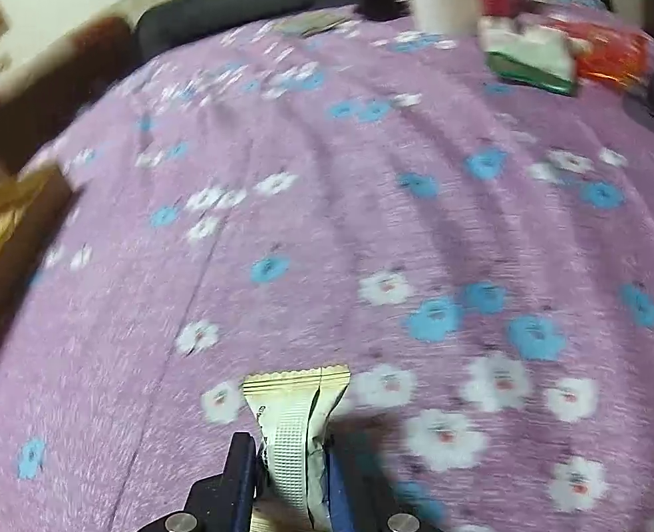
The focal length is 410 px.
which one is more distant the point at (106, 349) or the point at (380, 164)
1: the point at (380, 164)
2: the point at (106, 349)
1
The point at (348, 472) is how far from the point at (380, 164)?
1: 10.9 cm
2: 3.8 cm
3: 6.4 cm
4: 18.6 cm
4
Is it more than 22 cm from the camera to the point at (348, 472)?
1: Yes
2: No
2
Between the point at (190, 442) and the point at (418, 232), which is further from where the shot was taken?
1: the point at (190, 442)
2: the point at (418, 232)
2
Let me know the depth of the point at (381, 166).
1: 11.3 cm
2: 5.4 cm
3: 49.9 cm
4: 23.7 cm
4
Between the point at (106, 349) and the point at (190, 442), what's the distance?
1: 4.4 cm
2: 8.3 cm
3: 2.3 cm
2
Estimate the camera's range to the point at (549, 212).
1: 17.3 cm
2: 3.7 cm
3: 8.0 cm
1
The point at (549, 212) is how far from the point at (418, 232)?
1: 13.2 cm
2: 6.6 cm
2
